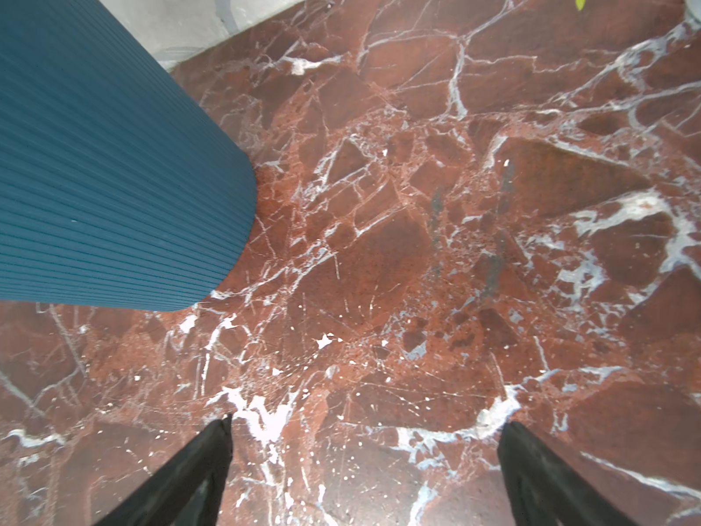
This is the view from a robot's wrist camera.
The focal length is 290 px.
Query: How distant is the point at (348, 389) from the bin at (79, 173) (cm)?
Result: approximately 21.3 cm
Query: The point at (13, 39) closer than the bin at (79, 173)?
Result: yes
Query: Need to know if the point at (263, 380) is further from the camera than the point at (13, 343).
Result: no
Query: Which is the more faraway one, the point at (562, 82) or the point at (230, 114)?
Result: the point at (230, 114)
Query: Depth of the point at (348, 389) from the viewer (cm)?
Result: approximately 22.6 cm
Query: distance from camera to the point at (508, 164) (cm)?
Result: approximately 22.3 cm
